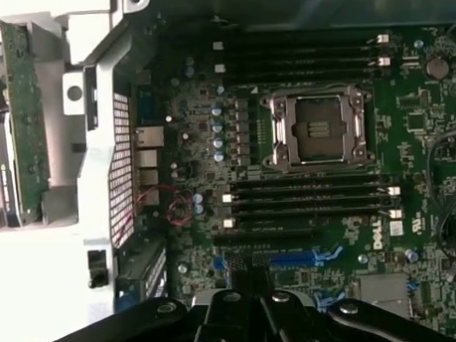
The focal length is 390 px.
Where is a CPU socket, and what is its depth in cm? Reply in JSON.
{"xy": [316, 121], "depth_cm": 35.8}
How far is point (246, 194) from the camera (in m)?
0.355
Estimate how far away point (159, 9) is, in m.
0.262
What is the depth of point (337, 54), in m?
0.359
